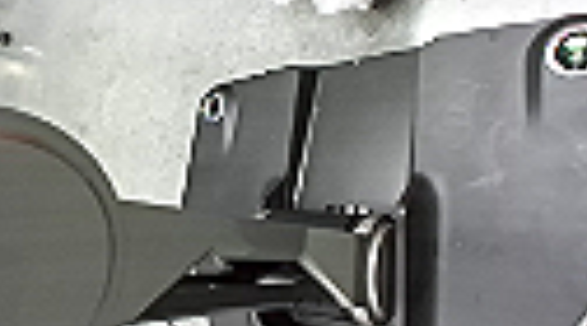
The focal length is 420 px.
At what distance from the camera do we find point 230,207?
675 millimetres

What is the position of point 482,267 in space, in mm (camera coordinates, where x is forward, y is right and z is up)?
(435, 196, -109)

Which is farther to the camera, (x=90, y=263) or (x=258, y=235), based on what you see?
(x=258, y=235)

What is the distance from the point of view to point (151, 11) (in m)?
1.364

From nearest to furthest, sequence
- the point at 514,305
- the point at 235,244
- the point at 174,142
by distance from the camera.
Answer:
the point at 235,244 < the point at 514,305 < the point at 174,142

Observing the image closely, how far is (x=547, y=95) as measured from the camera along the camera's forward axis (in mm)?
441

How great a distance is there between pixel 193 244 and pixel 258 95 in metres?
0.455

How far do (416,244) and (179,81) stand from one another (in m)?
0.966

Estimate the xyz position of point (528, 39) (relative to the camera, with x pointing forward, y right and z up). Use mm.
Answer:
(466, 264, 139)

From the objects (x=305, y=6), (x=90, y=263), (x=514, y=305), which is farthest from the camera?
(x=305, y=6)

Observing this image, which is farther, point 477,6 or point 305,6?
point 305,6

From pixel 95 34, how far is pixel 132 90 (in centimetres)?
35.2

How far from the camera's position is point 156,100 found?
1.300 metres

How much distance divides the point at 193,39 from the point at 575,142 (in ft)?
3.445

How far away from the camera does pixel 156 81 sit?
1310 mm

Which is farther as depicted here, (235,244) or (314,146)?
(314,146)

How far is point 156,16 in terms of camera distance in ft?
4.421

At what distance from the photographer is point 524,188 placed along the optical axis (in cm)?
43.4

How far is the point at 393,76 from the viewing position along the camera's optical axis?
61.2 cm

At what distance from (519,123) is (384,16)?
0.503 m

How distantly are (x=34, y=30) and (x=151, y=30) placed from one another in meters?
0.848

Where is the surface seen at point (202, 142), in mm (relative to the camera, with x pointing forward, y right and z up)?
(749, -161, 37)

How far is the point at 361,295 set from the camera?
41.7 cm
